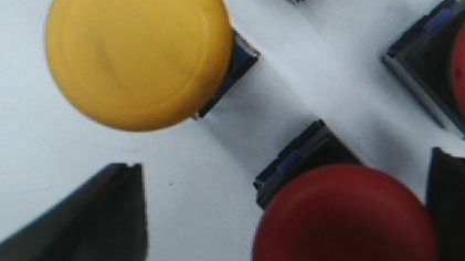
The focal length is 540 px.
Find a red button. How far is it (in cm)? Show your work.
Location: (345, 247)
Opposite edges: (253, 259), (437, 259)
Apparent size = 437 - 253 = 184 px
Real size ≈ 3.7 cm
Depth = focal length × real size / apparent size = 540 × 3.7 / 184 = 10.9 cm
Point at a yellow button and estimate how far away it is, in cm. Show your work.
Location: (139, 39)
Opposite edges: (46, 39), (232, 39)
Apparent size = 232 - 46 = 186 px
Real size ≈ 3.8 cm
Depth = focal length × real size / apparent size = 540 × 3.8 / 186 = 11.0 cm
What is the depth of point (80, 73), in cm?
11.0
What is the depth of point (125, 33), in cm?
11.0
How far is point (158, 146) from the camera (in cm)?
18.5
